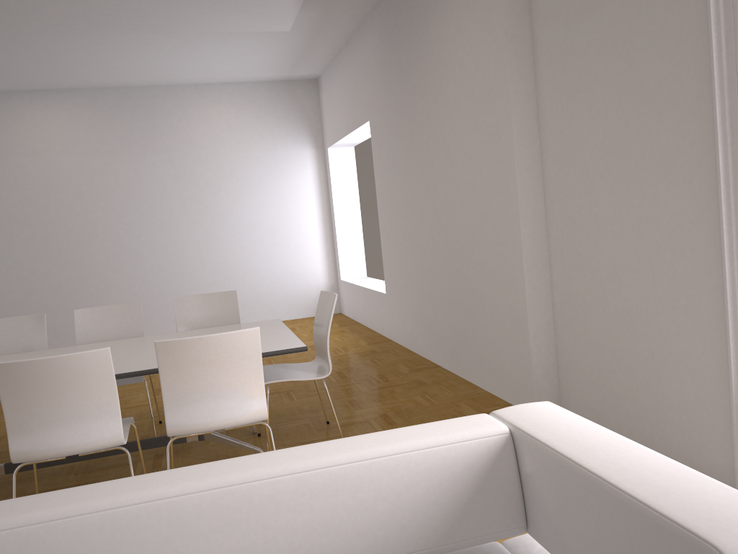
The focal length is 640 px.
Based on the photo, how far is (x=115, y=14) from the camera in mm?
5462

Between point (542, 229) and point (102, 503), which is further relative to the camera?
point (542, 229)

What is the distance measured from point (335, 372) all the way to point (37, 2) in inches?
155

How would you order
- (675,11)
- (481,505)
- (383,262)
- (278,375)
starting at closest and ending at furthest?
(481,505), (675,11), (278,375), (383,262)

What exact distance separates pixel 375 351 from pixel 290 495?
208 inches

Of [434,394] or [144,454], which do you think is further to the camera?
[434,394]

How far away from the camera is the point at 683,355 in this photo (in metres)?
3.04

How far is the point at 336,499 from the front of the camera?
140 cm

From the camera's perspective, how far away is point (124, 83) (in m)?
8.58

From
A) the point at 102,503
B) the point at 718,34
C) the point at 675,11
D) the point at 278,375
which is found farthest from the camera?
the point at 278,375

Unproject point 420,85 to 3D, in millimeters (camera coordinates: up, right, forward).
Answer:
(1517, 439, 5448)

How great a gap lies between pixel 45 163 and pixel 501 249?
22.4 feet

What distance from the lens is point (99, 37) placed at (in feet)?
21.6

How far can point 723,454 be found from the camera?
2.87 meters

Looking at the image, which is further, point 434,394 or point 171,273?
point 171,273

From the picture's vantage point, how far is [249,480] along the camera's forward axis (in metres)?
1.38

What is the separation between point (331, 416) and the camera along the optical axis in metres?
4.57

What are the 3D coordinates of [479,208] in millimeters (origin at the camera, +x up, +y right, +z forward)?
(399, 795, 4595)

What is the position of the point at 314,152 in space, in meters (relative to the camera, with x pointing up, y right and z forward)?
(1.65, -0.81, 9.49)

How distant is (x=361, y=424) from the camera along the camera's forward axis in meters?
4.33

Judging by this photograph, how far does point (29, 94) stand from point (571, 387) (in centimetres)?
788

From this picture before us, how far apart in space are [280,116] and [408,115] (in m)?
3.98

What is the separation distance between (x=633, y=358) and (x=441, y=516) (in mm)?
2308
